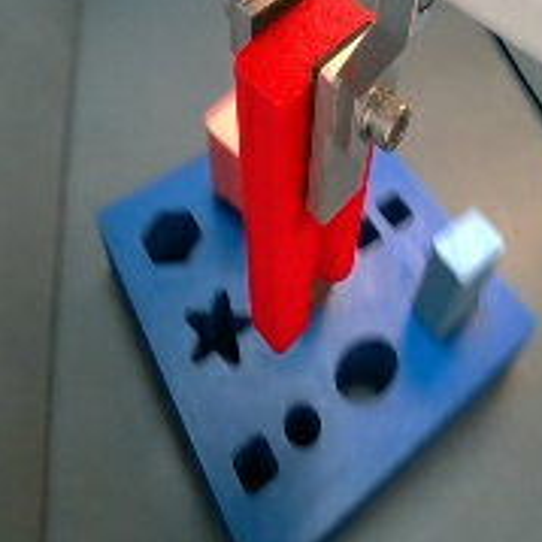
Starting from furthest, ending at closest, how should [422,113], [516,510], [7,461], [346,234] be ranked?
[422,113] → [516,510] → [7,461] → [346,234]

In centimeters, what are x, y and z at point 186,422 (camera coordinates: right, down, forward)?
(-5.0, 6.7, 28.2)

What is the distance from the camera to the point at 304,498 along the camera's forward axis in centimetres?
26.5

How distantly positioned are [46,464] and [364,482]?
208 millimetres

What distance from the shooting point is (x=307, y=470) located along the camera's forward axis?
27.2cm

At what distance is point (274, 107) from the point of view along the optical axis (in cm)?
11.5

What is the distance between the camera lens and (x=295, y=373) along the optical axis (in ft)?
0.980

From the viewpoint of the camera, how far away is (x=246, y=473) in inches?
11.88

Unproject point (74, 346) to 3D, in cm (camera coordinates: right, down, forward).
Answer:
(-14.8, 4.3, 35.7)

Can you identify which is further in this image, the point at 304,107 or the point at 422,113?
the point at 422,113

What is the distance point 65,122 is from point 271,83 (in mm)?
399

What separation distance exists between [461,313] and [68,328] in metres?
0.286

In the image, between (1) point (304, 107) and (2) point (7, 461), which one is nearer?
(1) point (304, 107)

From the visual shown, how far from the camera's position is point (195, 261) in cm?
33.5

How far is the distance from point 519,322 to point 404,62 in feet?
0.979

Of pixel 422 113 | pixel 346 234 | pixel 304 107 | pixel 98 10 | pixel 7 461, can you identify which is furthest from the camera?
pixel 98 10

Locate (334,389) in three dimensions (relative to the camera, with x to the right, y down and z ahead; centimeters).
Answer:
(3.9, 5.5, 29.5)

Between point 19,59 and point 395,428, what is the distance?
16.10 inches

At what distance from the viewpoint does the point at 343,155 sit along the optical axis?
13.1cm

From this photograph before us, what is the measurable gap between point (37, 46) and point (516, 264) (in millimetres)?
477

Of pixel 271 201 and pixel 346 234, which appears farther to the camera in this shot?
pixel 346 234

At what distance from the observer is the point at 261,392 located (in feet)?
0.960

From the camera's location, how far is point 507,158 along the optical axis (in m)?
0.470
